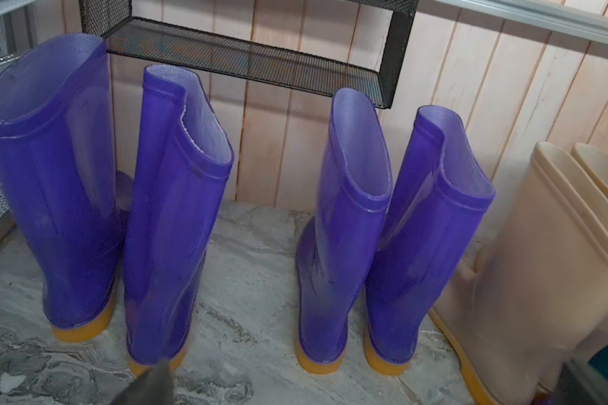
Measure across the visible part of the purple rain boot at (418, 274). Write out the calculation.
Physical size ≈ 27.9 cm
Edge pixels: (388, 375), (463, 128)
Apparent size = sqrt((463 - 388)^2 + (375 - 128)^2) = 258 px
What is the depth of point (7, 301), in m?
0.460
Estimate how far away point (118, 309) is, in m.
0.478
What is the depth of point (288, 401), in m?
0.439
